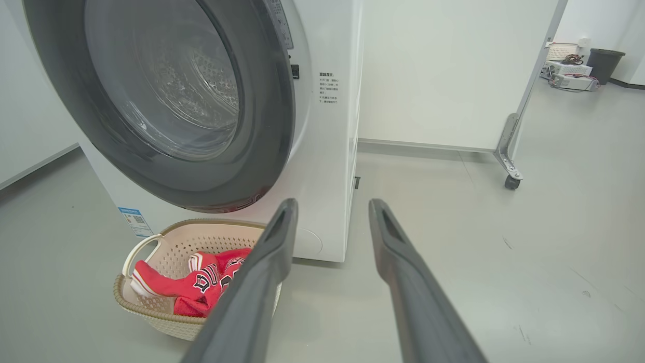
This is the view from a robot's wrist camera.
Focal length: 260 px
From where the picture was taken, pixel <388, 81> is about 89 cm away.
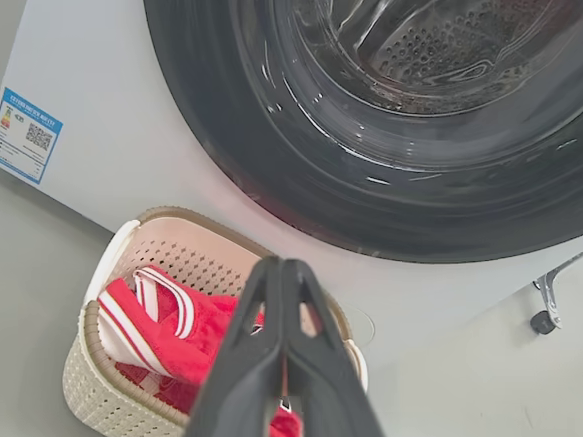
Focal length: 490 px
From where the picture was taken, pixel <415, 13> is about 42 cm away.
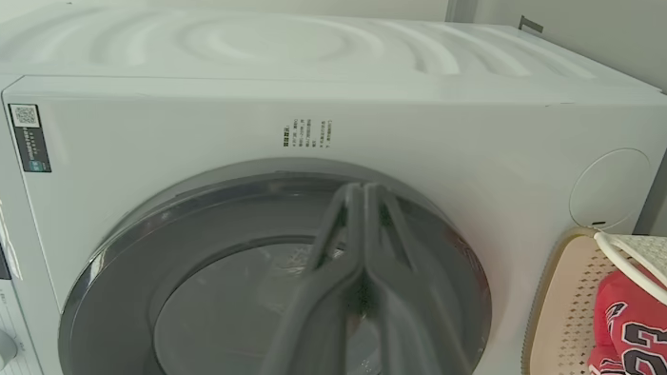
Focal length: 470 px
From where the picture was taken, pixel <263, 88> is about 40 cm away.
